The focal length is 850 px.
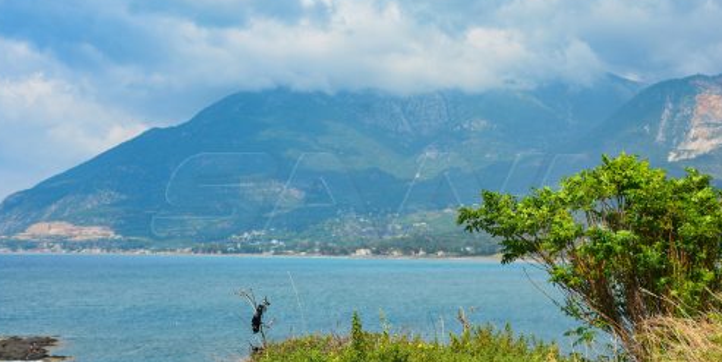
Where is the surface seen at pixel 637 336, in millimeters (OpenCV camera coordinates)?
(2743, 1538, 8279)

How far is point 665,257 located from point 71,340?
54344mm

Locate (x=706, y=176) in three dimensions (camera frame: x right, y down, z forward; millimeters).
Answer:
(3932, -51, 9505)

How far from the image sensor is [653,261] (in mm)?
8486

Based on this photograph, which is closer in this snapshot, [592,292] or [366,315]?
[592,292]

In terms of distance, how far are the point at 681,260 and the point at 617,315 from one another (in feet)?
3.00

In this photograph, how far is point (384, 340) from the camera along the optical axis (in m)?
8.19

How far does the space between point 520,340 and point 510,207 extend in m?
1.59

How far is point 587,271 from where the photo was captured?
29.6 feet

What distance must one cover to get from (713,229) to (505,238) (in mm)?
2339

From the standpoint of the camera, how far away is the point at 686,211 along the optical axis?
882 centimetres

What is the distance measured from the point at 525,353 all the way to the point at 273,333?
4555 centimetres

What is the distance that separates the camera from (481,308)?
245ft

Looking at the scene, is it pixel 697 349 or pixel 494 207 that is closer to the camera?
pixel 697 349

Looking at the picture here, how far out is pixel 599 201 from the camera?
9.58 meters

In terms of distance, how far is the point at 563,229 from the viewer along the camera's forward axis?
8.88 meters

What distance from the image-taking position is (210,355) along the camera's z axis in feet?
143

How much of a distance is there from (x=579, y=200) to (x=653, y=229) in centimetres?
90

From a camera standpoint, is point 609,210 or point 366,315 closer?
point 609,210

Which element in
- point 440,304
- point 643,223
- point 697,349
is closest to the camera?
point 697,349

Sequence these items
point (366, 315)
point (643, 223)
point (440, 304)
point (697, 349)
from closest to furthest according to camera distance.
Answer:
point (697, 349) → point (643, 223) → point (366, 315) → point (440, 304)

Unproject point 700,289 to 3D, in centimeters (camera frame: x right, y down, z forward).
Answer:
(350, 112, 860)

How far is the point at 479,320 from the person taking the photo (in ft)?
199
